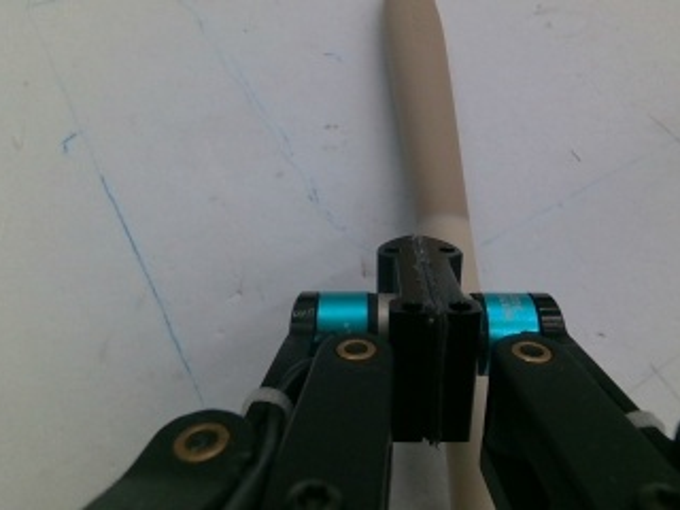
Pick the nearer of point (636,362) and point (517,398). point (517,398)
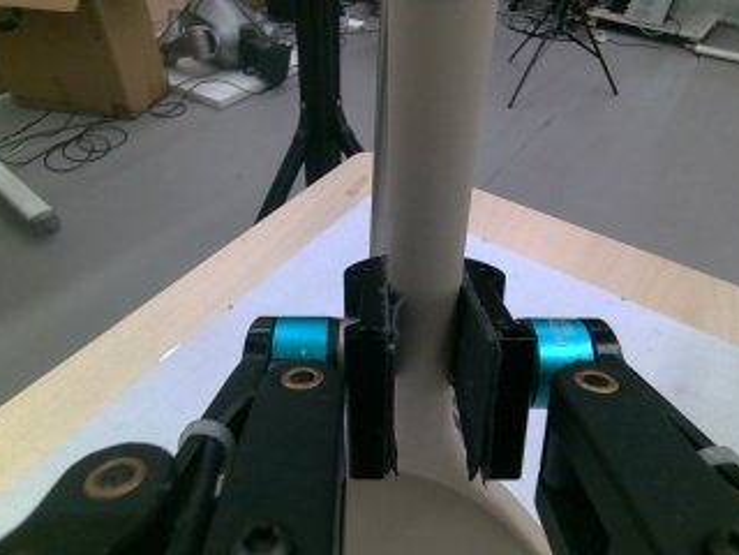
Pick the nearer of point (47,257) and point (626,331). point (626,331)
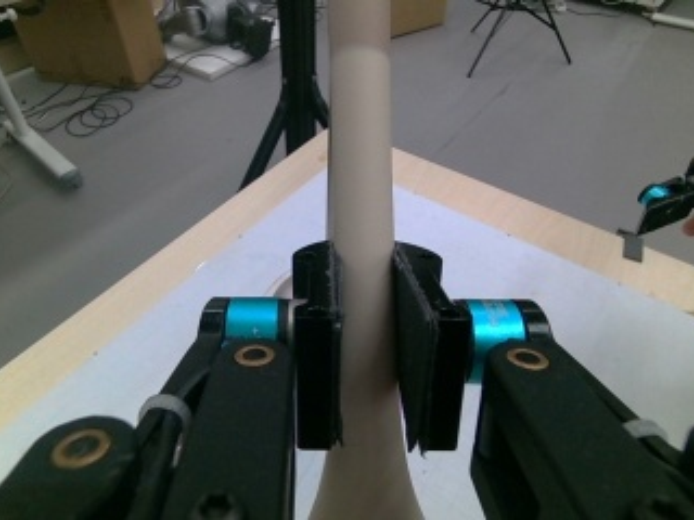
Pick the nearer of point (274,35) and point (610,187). point (610,187)
